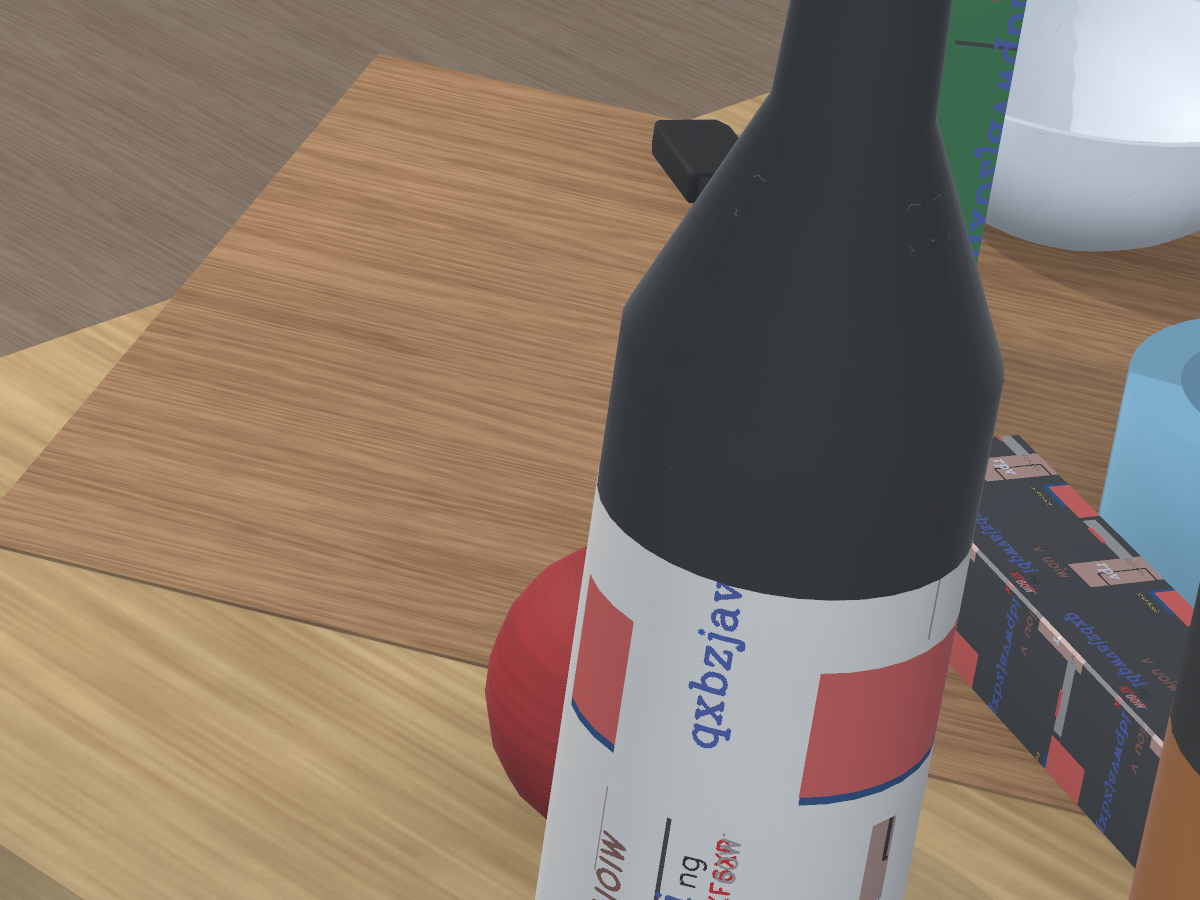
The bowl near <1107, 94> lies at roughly 144.2 cm from the camera.
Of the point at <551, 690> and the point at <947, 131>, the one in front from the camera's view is the point at <551, 690>.
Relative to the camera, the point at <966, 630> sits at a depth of 112.8 cm.
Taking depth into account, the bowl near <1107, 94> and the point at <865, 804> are 60.0 cm apart.
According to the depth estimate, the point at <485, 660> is 111.1 cm from the camera.
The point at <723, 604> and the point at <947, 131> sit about 36.5 cm from each other.
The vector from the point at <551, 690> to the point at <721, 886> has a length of 13.2 cm.
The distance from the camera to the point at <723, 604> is 85.5 cm.
